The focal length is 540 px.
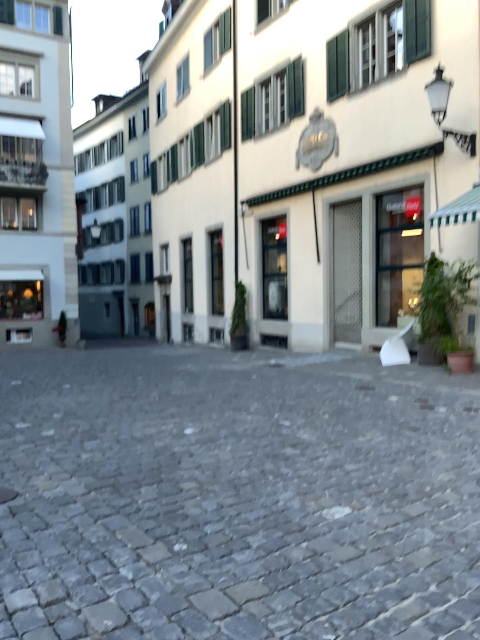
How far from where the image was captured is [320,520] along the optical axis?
3.08 meters

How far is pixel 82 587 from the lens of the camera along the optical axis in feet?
7.73

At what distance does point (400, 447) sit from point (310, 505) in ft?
4.84

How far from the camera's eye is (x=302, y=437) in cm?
478

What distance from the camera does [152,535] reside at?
2877mm

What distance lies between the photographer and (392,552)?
8.88 feet

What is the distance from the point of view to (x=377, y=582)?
2.43 m

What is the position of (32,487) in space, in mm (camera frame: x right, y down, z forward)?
(-1370, 1159, 3574)

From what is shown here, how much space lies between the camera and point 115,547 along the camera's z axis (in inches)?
108

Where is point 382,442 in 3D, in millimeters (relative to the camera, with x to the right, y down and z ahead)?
(1227, 1107, 4602)

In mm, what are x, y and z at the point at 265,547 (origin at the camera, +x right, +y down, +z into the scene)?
(133, 1195, 2744)

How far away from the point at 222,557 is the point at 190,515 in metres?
0.55

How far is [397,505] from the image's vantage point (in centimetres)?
330

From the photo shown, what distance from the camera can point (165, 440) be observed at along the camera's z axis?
4715 millimetres
